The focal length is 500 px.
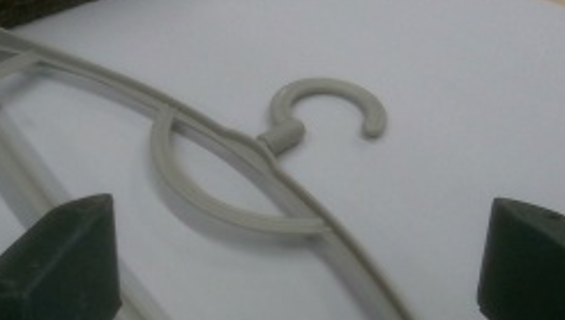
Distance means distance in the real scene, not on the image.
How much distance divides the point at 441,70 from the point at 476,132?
2.34 inches

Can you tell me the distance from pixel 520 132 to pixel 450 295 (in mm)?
121

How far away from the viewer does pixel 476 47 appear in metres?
0.35

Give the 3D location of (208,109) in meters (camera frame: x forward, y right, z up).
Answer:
(0.290, -0.043, 0.029)

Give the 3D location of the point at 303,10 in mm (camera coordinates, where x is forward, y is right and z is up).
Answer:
(378, 15, 110)

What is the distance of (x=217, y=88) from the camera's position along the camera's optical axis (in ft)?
1.00

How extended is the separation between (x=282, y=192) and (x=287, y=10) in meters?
0.19

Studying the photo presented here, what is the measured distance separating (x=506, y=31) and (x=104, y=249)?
1.147ft

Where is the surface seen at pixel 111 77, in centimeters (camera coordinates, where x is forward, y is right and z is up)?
(29.4, -10.1, 4.9)

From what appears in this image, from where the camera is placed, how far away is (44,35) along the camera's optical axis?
0.34 meters

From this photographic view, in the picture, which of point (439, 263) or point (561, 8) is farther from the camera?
point (561, 8)

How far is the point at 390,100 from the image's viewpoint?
11.86 inches

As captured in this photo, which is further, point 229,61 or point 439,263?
point 229,61

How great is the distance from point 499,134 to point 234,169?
0.15 meters

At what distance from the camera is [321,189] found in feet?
0.81

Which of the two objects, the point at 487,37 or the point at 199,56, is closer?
the point at 199,56

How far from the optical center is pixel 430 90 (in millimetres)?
310

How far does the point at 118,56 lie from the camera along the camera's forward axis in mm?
327

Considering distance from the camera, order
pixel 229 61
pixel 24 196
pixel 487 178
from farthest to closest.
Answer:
pixel 229 61, pixel 487 178, pixel 24 196

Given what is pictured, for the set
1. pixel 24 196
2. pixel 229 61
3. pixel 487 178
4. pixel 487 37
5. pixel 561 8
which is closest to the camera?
pixel 24 196

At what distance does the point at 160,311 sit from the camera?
7.69 inches

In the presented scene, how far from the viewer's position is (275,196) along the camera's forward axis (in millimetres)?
243

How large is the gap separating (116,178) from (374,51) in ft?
0.62
